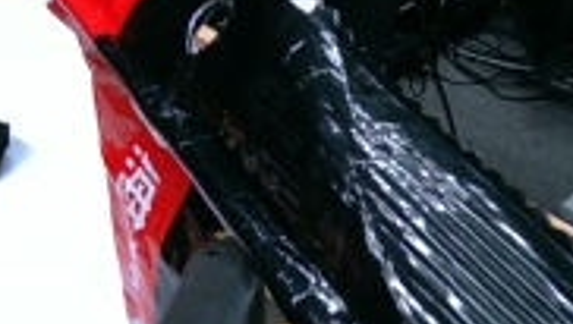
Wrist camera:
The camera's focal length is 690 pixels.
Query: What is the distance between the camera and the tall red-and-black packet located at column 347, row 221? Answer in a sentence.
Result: From the lens, the tall red-and-black packet located at column 347, row 221 is about 8.7 centimeters away.
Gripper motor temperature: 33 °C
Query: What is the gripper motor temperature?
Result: 33 °C
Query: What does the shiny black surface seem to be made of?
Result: It seems to be made of glossy plastic or foil-like film.
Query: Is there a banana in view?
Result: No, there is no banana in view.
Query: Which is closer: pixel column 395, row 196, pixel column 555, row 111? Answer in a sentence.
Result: For pixel column 395, row 196 versus pixel column 555, row 111, closer to the camera is pixel column 395, row 196.
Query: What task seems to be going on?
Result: The gripper seems to be picking up or handling a packet.
